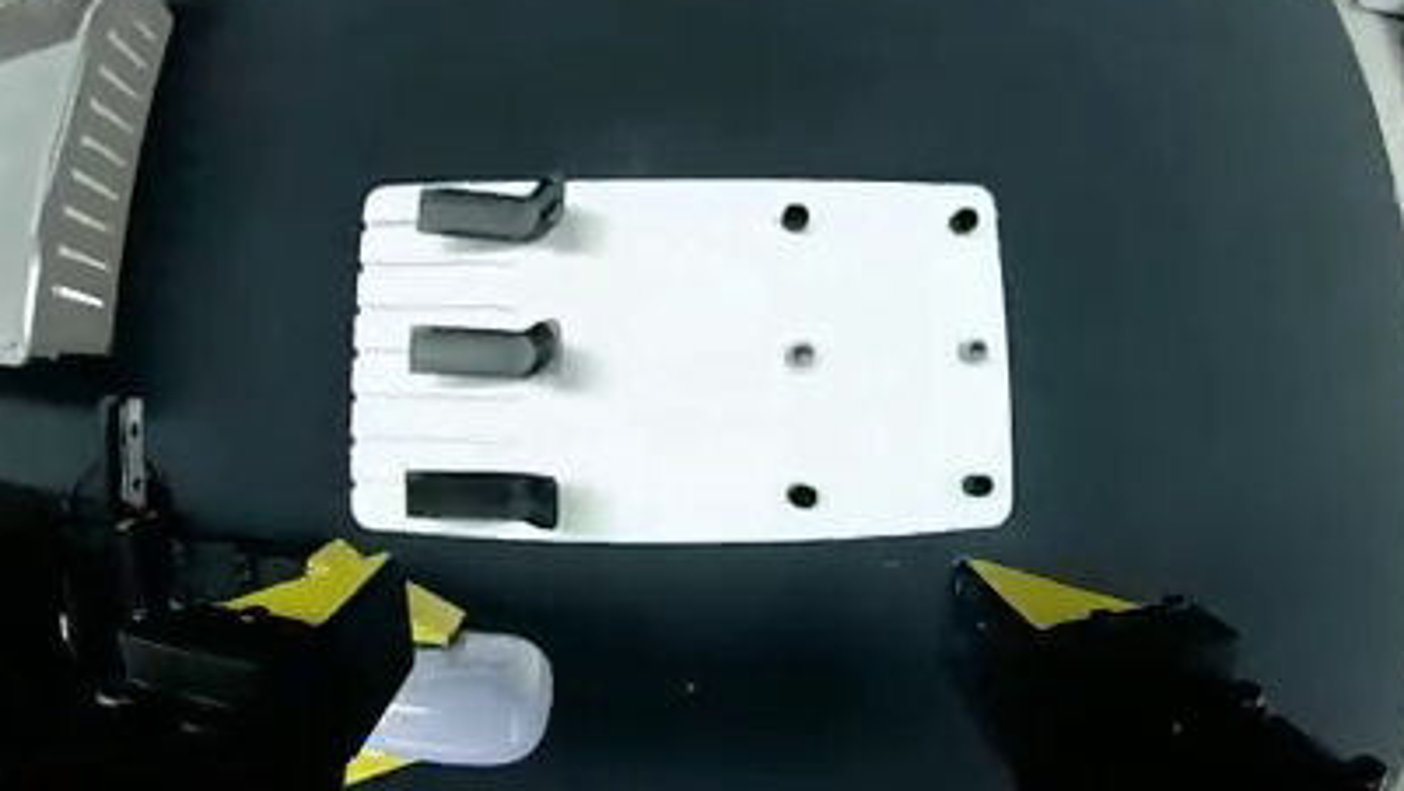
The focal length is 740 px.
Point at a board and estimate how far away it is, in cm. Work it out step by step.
Location: (702, 278)
Edges: (679, 180), (679, 544)
Size in pixels = 544 − 180 = 364 px
True size ≈ 16.1 cm
Depth = focal length × true size ÷ size in pixels = 740 × 16.1 ÷ 364 = 32.7 cm
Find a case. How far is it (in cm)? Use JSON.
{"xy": [474, 705], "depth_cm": 14.1}
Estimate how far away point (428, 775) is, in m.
0.288
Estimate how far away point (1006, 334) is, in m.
0.326
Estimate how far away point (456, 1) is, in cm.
35.9
